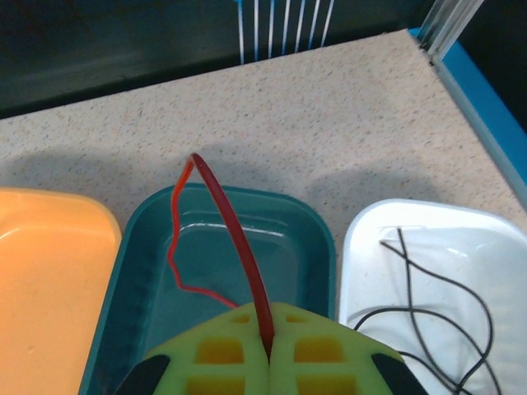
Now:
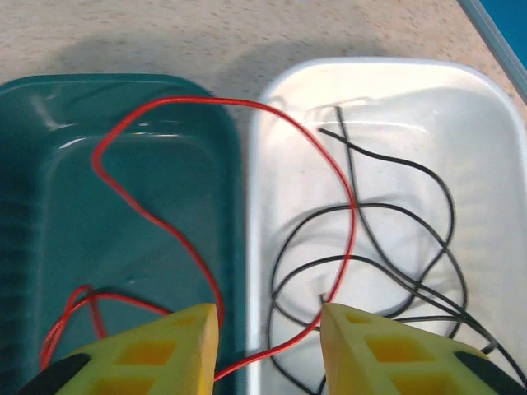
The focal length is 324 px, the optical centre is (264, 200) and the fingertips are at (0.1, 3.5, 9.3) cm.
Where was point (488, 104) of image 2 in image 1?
[517, 245]
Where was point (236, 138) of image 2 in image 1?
[331, 245]
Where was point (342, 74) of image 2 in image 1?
[409, 210]
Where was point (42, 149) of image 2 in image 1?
[167, 231]
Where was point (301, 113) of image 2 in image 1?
[370, 229]
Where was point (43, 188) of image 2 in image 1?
[163, 260]
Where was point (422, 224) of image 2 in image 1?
[464, 334]
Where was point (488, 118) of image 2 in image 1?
[518, 256]
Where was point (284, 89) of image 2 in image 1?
[366, 216]
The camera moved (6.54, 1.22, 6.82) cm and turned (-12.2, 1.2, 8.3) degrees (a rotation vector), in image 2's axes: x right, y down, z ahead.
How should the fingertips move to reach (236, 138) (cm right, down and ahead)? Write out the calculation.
In image 1: (331, 245)
Lens distortion: small
With the camera's turn undone = (331, 245) rotated by (12.2, -1.2, -8.3) degrees = (324, 166)
Shift in x = 324 - 236 = 88 px
Pixels from centre = 324 - 264 = 60 px
Depth = (focal length * move right - pixels from centre * move ahead) / shift = (324 * 6.54 - 60 * 6.82) / 88 = (2118.96 - 409.2) / 88 = 1709.76 / 88 = 19.4 cm
Right of the camera = (x - centre x) * depth / focal length = (236 - 264) * 19.4 / 324 = -1.7 cm
Down from the camera = (y - centre y) * depth / focal length = (138 - 200) * 19.4 / 324 = -3.7 cm
Offset = (right, down, depth) - fingertips = (-1.7, -3.7, 19.4) - (0.1, 3.5, 9.3) = (-1.8, -7.2, 10.1) cm
Between the fingers? no
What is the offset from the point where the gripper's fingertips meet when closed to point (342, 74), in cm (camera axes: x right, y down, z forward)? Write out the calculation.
In image 1: (409, 210)
Lens distortion: small
With the camera's turn undone = (409, 210) rotated by (12.2, -1.2, -8.3) degrees = (399, 120)
Shift in x = 399 - 342 = 57 px
Pixels from centre = 399 - 264 = 135 px
Depth = (focal length * move right - pixels from centre * move ahead) / shift = (324 * 6.54 - 135 * 6.82) / 57 = (2118.96 - 920.7) / 57 = 1198.26 / 57 = 21.0 cm
Right of the camera = (x - centre x) * depth / focal length = (342 - 264) * 21.0 / 324 = 5.1 cm
Down from the camera = (y - centre y) * depth / focal length = (74 - 200) * 21.0 / 324 = -8.2 cm
Offset = (right, down, depth) - fingertips = (5.1, -8.2, 21.0) - (0.1, 3.5, 9.3) = (5.0, -11.7, 11.7) cm
Between the fingers? no
